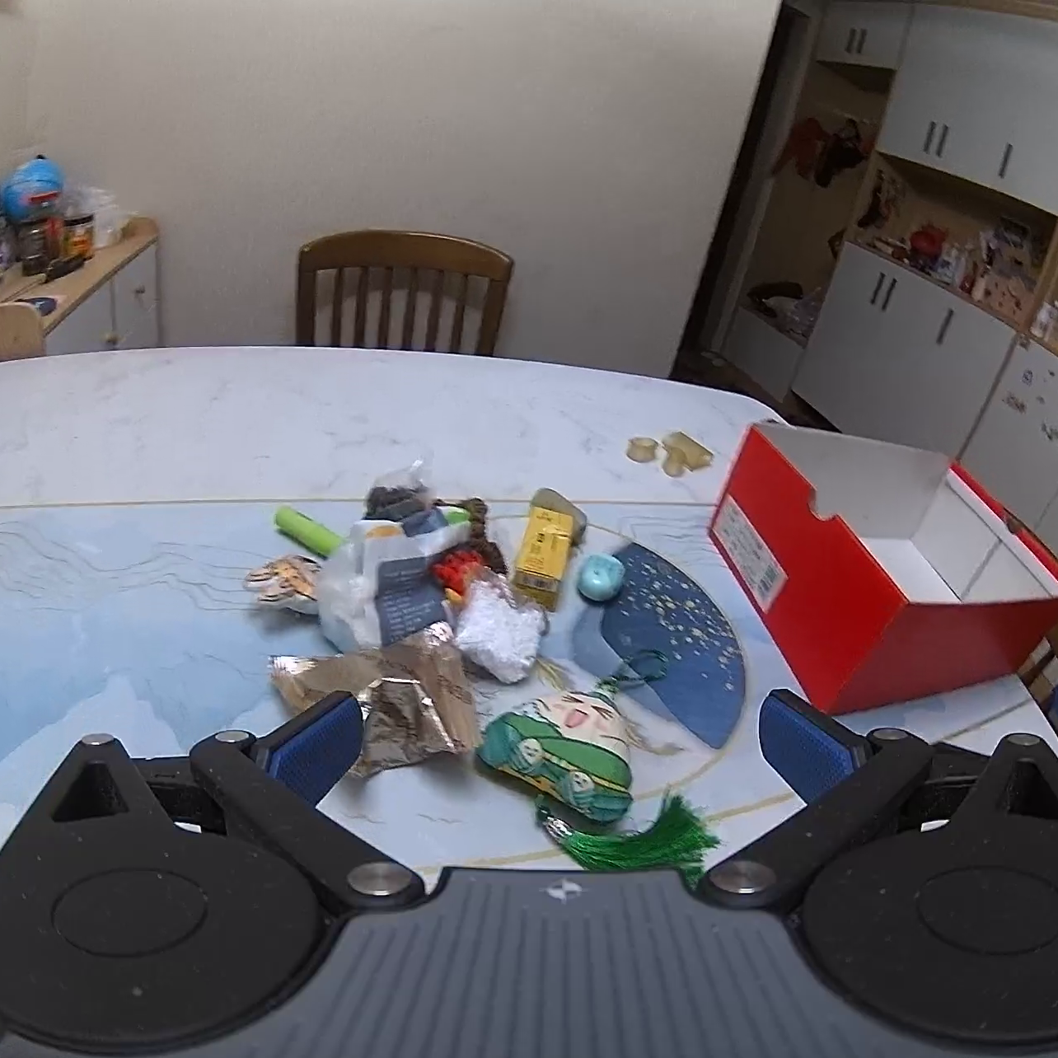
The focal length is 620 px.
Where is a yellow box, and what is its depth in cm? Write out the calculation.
Position in the image: (543, 551)
Edge pixels: (518, 550), (566, 564)
Size in pixels = √((566 - 518)² + (564 - 550)²) = 50 px
Actual size ≈ 3.3 cm
Depth = focal length · actual size / size in pixels = 620 · 3.3 / 50 = 40.9 cm
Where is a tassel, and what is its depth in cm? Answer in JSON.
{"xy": [644, 840], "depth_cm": 28.1}
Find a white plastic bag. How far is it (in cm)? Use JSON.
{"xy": [378, 588], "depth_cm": 32.3}
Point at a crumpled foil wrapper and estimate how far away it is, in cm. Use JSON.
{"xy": [397, 695], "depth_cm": 27.7}
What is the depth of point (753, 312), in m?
2.970
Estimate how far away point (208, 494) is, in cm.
41.8
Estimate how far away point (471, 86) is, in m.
0.990
